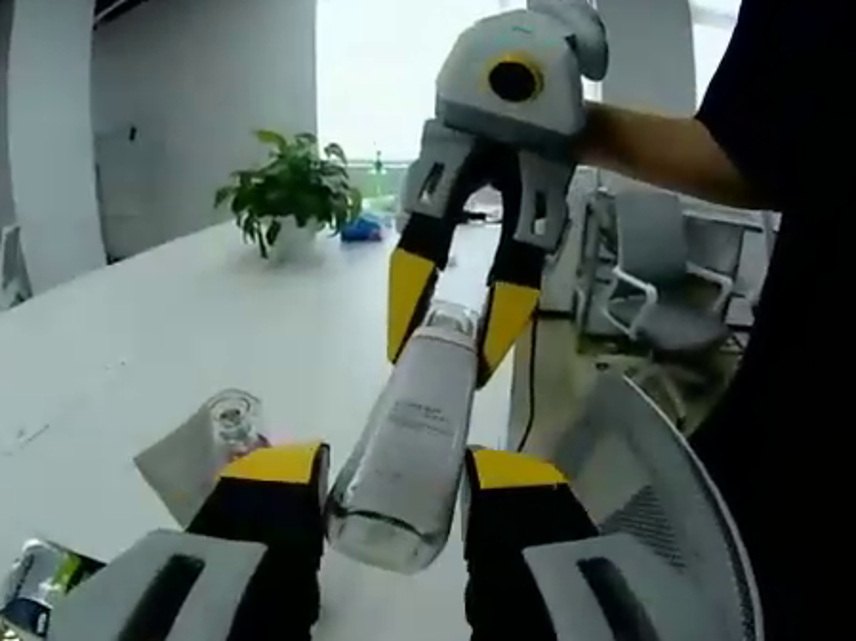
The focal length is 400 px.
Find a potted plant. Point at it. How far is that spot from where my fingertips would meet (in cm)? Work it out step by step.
Where the fingertips would meet: pixel (373, 421), depth ≈ 12.4 cm
Potted plant: pixel (290, 191), depth ≈ 98.5 cm
Ahead = object depth − fingertip depth = 98.5 − 12.4 = 86.1 cm
Right of the fingertips ≈ -22.6 cm
Down from the fingertips ≈ -23.8 cm
Distance = √(ahead² + right² + down²) = √(86.1² + (-22.6)² + (-23.8)²) = 92.1 cm
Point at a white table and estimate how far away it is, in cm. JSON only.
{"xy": [50, 384], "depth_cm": 47.5}
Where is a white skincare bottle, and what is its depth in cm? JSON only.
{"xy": [414, 416], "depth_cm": 10.6}
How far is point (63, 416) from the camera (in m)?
0.412
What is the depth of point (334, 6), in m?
2.254
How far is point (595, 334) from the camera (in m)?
2.059
